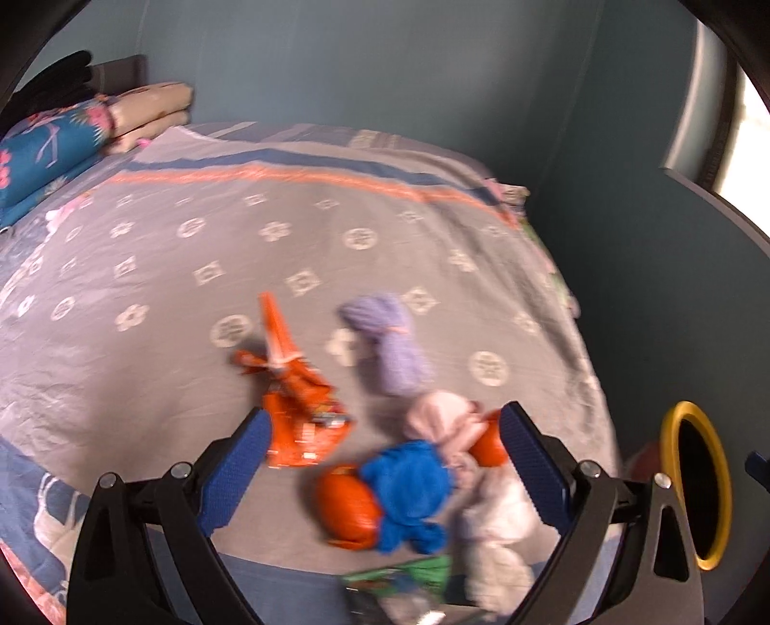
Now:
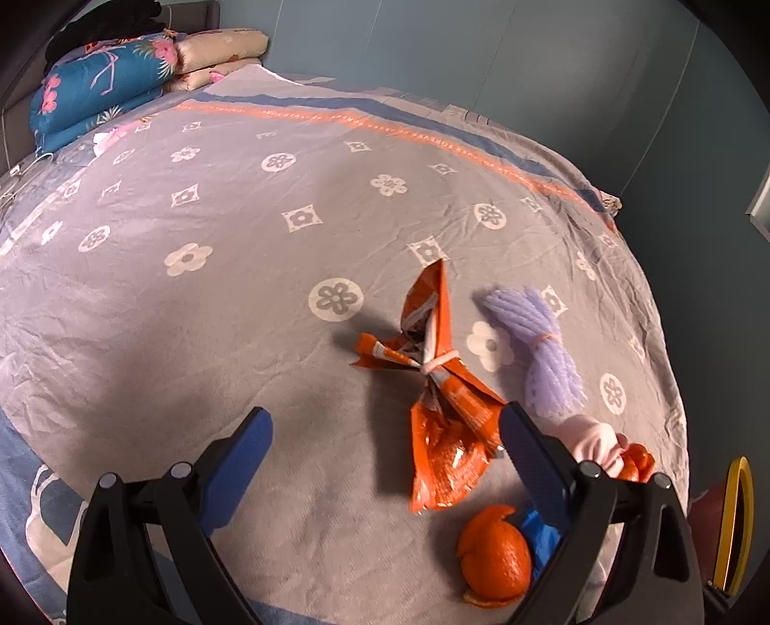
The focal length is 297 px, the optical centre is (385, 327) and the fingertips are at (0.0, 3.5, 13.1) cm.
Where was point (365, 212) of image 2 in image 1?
[256, 258]
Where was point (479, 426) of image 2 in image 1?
[302, 403]
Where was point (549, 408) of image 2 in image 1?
[390, 387]
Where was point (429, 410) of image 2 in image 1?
[282, 397]
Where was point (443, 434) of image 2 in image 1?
[296, 412]
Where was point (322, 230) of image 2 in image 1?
[223, 280]
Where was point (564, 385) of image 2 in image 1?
[403, 366]
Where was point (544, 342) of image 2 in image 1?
[383, 334]
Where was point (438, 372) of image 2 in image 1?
[280, 369]
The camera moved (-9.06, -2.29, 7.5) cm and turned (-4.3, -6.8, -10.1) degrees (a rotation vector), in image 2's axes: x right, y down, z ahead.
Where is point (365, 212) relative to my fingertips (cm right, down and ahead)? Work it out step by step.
Match in image 1: (256, 258)
Lens distortion: too large to triangulate
Depth ≈ 30.3 cm
Right of the camera ≈ -2.1 cm
Down from the camera ≈ -12.4 cm
From the fingertips = (right, down, depth) - fingertips = (-2.1, -12.4, 30.3) - (0.0, 3.5, 13.1) = (-2.1, -15.9, 17.2) cm
Would closing now pinch that exact spot? no
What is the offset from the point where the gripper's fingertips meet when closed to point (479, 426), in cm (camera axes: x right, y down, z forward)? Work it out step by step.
Match in image 1: (302, 403)
Lens distortion: too large to triangulate
Depth ≈ 14.3 cm
Right of the camera ≈ 4.9 cm
Down from the camera ≈ 5.2 cm
From the fingertips = (right, down, depth) - fingertips = (4.9, 5.2, 14.3) - (0.0, 3.5, 13.1) = (4.9, 1.7, 1.2) cm
Would closing now pinch that exact spot? no
